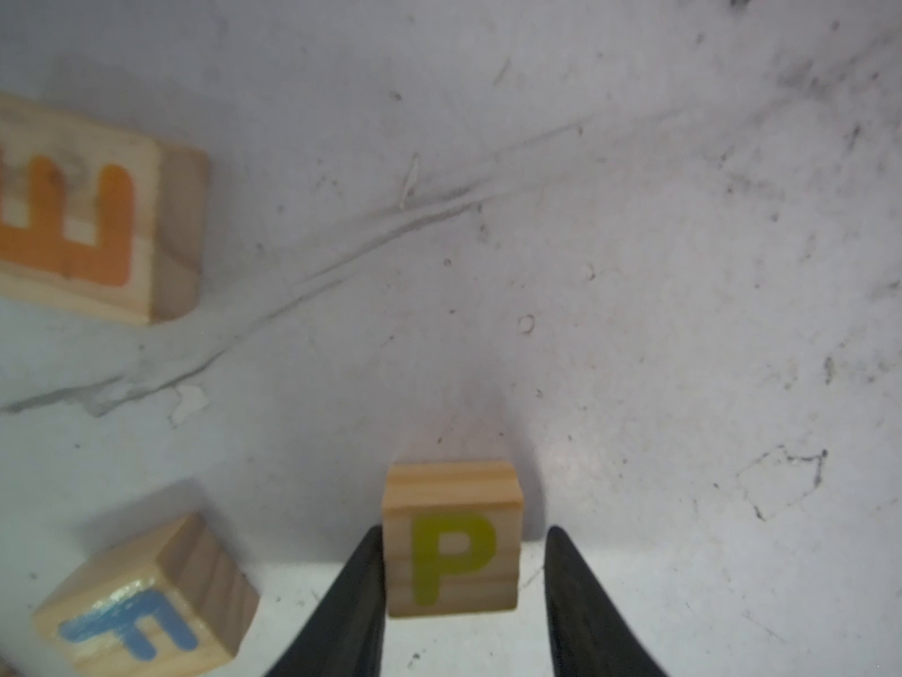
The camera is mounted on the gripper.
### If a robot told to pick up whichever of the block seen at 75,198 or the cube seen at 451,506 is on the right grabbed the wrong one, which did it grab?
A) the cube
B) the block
B) the block

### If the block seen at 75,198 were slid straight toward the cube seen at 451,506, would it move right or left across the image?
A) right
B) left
A) right

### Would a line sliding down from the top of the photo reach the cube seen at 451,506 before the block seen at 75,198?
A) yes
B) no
B) no

